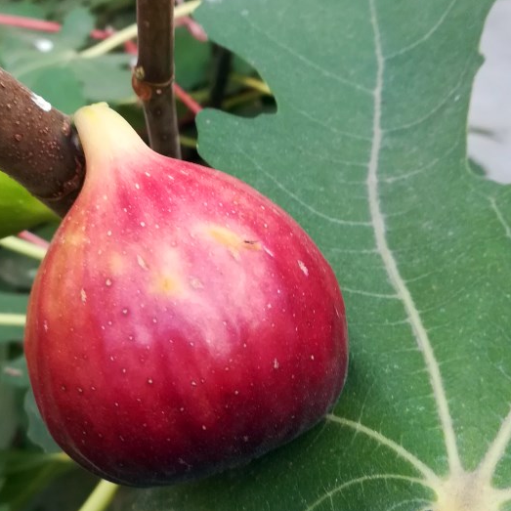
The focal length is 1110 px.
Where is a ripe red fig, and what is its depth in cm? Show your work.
Location: (178, 319)
Endpoints: (99, 105), (234, 465)
Span in pixels = √((234 - 99)² + (465 - 105)²) = 384 px
Physical span ≈ 6.2 cm
Distance from the camera = focal length · physical span / span in pixels = 1110 · 6.2 / 384 = 17.9 cm
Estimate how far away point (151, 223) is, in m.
0.182
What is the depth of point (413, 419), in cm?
20.8
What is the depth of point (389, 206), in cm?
22.7
